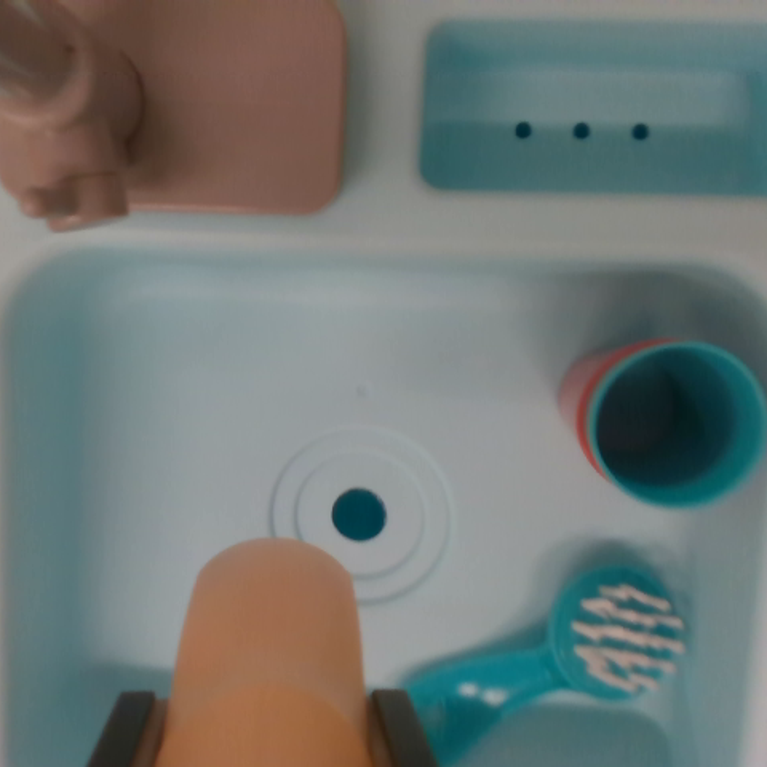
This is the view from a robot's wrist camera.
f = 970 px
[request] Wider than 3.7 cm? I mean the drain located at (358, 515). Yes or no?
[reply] no
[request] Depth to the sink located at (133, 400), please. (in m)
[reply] roughly 0.322 m
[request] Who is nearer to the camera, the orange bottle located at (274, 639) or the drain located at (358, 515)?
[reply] the orange bottle
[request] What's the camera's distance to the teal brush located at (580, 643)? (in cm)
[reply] roughly 29.6 cm
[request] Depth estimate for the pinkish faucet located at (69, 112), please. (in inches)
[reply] roughly 7.5 in
